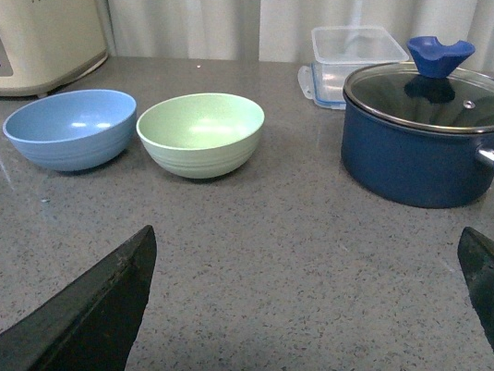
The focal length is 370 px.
Along the approach direction, how far must the gripper still advance to reach the blue bowl near column 71, row 130?
=> 33 centimetres ahead.
tool tip to the green bowl near column 198, row 135, distance please
=> 36 centimetres from the fingertips.
To get my fingers lined up with the blue bowl near column 71, row 130, which way and how far do I move sideways?
=> 25 centimetres to the left.
